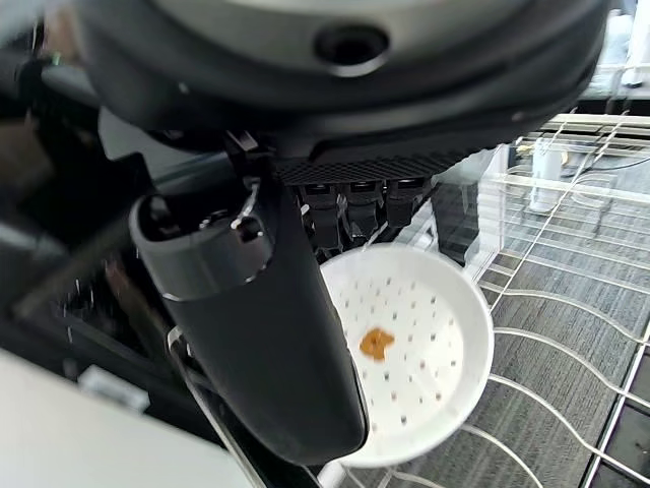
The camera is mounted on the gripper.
| camera depth of the spot at pixel [306, 269] (centimetres) | 6.9 |
| est. distance the spot at pixel [429, 159] to the spot at pixel [221, 333] (centimetres) | 6.0 |
| farther object (the spot at pixel [221, 333] | the spot at pixel [396, 365]) | spot at pixel [396, 365] |
| the spot at pixel [429, 159] camera range (centimetres) | 7.0 |
| closer to viewer the spot at pixel [449, 275] vs the spot at pixel [256, 312] | spot at pixel [256, 312] |
